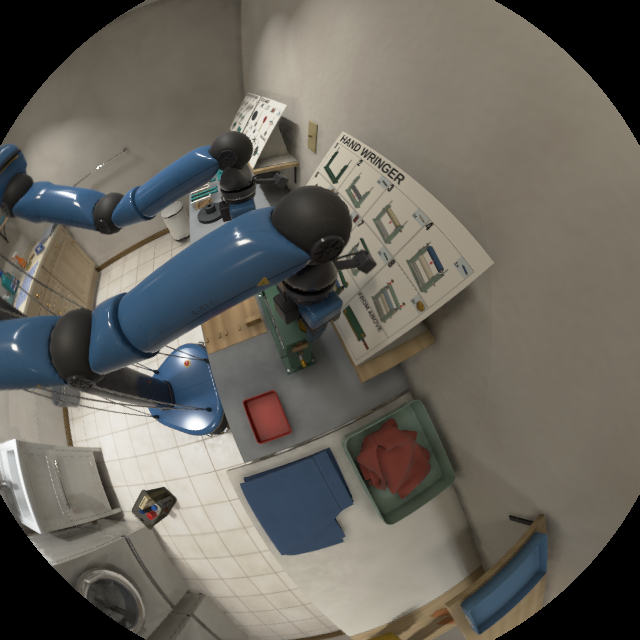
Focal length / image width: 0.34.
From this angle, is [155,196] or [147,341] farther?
[155,196]

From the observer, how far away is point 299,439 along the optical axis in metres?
0.541

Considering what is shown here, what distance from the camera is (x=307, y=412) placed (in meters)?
0.575

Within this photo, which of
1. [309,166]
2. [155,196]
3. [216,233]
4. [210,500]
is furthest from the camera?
[210,500]

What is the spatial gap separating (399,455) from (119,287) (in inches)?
105.41

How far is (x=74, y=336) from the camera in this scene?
12.8 centimetres

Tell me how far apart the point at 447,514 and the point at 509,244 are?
818 millimetres

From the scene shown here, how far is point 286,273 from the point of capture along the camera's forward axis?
7.15 inches

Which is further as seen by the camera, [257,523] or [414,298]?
[257,523]

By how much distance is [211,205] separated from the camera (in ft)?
2.799

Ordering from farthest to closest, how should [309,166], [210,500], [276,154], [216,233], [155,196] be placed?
[210,500]
[276,154]
[309,166]
[155,196]
[216,233]

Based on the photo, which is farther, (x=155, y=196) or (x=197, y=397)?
(x=197, y=397)

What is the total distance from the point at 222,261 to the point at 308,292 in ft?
0.372

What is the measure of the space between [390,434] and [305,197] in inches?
21.45

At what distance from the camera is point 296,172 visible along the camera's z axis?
834 mm

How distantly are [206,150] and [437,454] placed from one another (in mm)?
927

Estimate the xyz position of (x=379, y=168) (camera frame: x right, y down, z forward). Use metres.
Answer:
(0.107, -0.272, 0.320)

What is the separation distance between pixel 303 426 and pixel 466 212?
0.615 metres

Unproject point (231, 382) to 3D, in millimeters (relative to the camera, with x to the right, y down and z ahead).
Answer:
(-261, 184, 594)

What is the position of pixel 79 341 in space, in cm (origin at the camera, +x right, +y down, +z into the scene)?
(-26.1, 2.3, 13.3)

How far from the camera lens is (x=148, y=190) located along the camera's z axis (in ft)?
0.871

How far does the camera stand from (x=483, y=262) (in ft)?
0.733

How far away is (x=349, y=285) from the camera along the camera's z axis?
40.8cm
